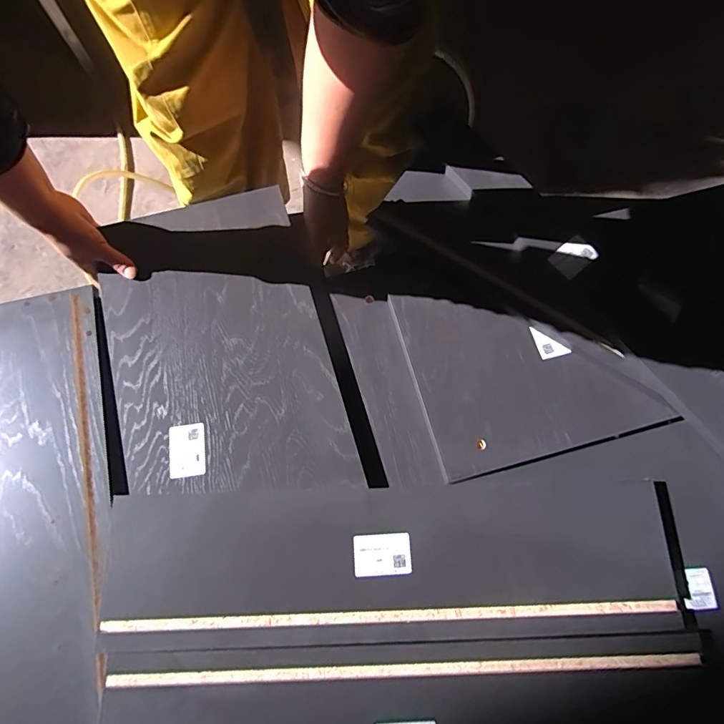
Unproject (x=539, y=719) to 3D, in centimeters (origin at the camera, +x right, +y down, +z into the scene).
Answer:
(17.9, 36.2, 45.0)

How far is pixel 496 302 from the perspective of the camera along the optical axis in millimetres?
594

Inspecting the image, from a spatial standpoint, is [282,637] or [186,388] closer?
[282,637]

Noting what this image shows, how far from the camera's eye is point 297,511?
503 mm

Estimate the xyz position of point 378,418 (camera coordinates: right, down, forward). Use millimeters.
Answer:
(21, 71, 561)

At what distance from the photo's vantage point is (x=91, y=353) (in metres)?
0.56

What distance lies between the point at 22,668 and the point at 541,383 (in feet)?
2.11

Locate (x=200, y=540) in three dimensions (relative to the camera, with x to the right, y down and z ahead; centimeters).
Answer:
(-17.6, 19.5, 48.4)

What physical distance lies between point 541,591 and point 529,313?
1.071ft

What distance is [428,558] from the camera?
489 millimetres

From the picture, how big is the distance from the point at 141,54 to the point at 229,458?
471 mm

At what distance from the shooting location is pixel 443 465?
20.79 inches

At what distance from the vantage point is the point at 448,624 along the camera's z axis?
46.1cm

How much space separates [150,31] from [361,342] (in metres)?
0.42

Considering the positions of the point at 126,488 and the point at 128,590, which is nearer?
the point at 128,590

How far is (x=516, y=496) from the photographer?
1.679 feet

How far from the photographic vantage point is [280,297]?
58.8 cm

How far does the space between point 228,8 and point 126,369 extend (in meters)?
0.42

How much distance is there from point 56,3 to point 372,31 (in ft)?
3.42

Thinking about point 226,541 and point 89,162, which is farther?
point 89,162

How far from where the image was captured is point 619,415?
1.762 feet
